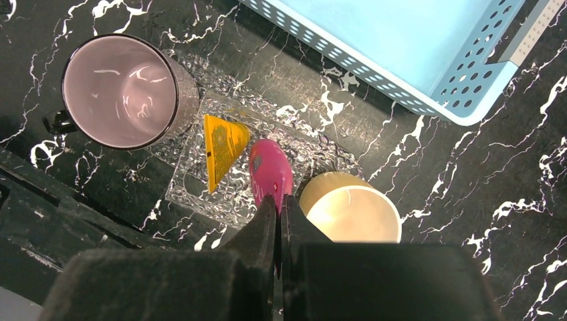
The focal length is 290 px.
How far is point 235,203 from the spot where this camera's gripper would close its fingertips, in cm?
19.2

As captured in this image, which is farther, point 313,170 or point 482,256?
point 482,256

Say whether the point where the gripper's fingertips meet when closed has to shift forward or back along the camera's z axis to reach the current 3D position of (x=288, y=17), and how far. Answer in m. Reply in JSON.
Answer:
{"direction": "forward", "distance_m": 0.082}

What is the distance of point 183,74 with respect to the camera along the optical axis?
0.849 ft

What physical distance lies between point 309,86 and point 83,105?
0.691 feet

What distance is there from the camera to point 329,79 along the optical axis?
31.5 centimetres

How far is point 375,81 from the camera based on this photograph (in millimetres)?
283

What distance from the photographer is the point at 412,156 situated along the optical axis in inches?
13.13

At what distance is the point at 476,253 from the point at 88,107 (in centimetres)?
44.9

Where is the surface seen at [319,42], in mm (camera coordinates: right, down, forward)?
(32, -109, 261)

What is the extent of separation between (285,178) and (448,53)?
27.2cm

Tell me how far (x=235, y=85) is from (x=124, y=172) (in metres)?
0.158

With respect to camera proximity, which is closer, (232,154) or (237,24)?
(232,154)

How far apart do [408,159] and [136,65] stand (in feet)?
1.009

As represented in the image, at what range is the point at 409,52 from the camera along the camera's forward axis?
0.311 m

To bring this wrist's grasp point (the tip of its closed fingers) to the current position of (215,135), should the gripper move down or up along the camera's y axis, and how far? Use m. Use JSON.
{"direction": "up", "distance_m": 0.035}

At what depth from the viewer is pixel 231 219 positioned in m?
0.334

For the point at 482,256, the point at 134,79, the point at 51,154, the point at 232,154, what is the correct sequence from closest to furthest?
the point at 232,154 < the point at 134,79 < the point at 51,154 < the point at 482,256

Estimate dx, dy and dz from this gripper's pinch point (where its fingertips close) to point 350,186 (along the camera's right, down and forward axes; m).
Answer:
(0.059, 0.000, 0.076)

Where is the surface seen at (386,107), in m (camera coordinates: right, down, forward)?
(0.115, -0.063, 0.323)

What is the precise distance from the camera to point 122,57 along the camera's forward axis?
0.823 feet

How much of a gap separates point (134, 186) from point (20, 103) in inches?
5.73

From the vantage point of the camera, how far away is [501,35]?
0.873 feet

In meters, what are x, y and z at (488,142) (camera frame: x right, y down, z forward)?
(0.238, -0.024, 0.335)

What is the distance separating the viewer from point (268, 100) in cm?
31.6

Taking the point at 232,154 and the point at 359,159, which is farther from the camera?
the point at 359,159

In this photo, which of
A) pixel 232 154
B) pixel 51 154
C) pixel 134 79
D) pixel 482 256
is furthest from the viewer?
pixel 482 256
